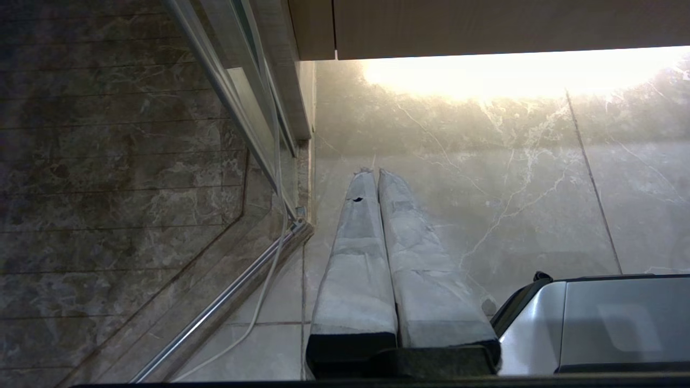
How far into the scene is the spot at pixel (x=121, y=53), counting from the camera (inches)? Somewhere near 19.8 inches.
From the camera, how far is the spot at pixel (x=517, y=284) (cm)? The spot at pixel (x=517, y=284) sits about 37.8 centimeters away.
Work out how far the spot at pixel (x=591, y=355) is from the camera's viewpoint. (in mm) I'd estimate 230 millimeters.
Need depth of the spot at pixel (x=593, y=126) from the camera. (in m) Close to 0.439 meters.
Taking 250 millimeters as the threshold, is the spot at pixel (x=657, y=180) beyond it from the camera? Yes
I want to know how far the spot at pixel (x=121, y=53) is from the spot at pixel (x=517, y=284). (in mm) My estimate is 608 millimeters.
